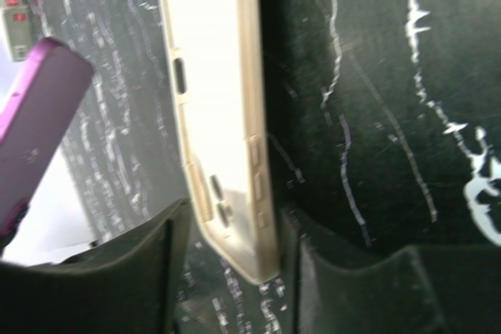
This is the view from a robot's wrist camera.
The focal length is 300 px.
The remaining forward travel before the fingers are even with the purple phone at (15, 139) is 3.6 cm.
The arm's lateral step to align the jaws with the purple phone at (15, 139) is 11.8 cm to the left.
